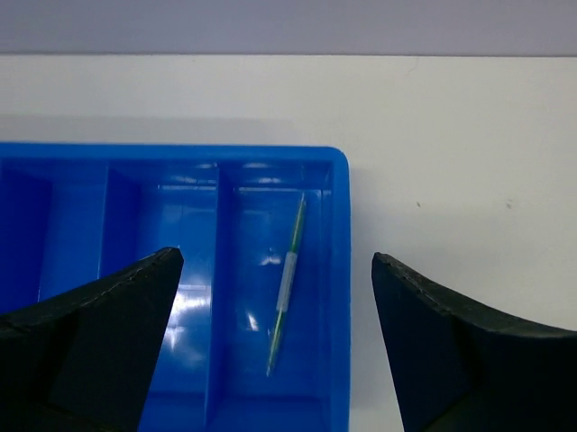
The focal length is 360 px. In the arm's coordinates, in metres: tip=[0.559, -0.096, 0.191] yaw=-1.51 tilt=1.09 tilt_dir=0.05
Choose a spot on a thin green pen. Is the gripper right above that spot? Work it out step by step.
Thin green pen: at (289, 267)
Where the gripper would land: (277, 276)
Error right in the picture ≈ 0.010 m
Error up in the picture ≈ 0.007 m
Picture right, in the arm's axes = (cos(yaw), sin(yaw)) = (cos(-1.51), sin(-1.51)) = (0.061, -0.998)
Picture up, in the arm's axes = (-sin(yaw), cos(yaw)) = (0.998, 0.061)
Move = error right × picture right + error up × picture up = 0.010 × (0.061, -0.998) + 0.007 × (0.998, 0.061) = (0.008, -0.010) m
Goal = tip + move = (0.559, -0.096) + (0.008, -0.010) = (0.567, -0.106) m
Length of the move = √(0.008² + (-0.010)²) = 0.013 m
Lined up (within 0.02 m)? 0.013 < 0.02, so yes
